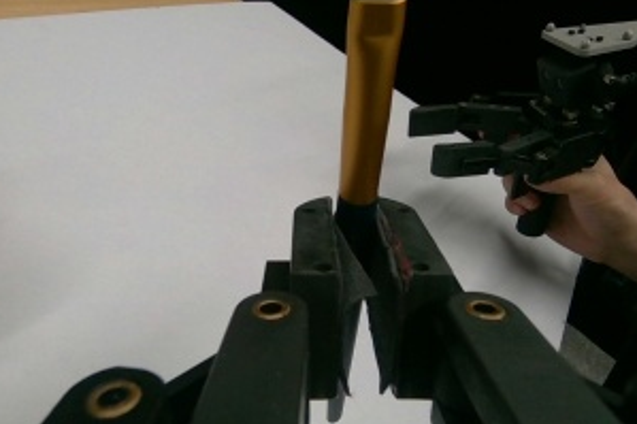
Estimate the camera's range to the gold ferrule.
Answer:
7.5 cm
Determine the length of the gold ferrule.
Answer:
3.9 cm
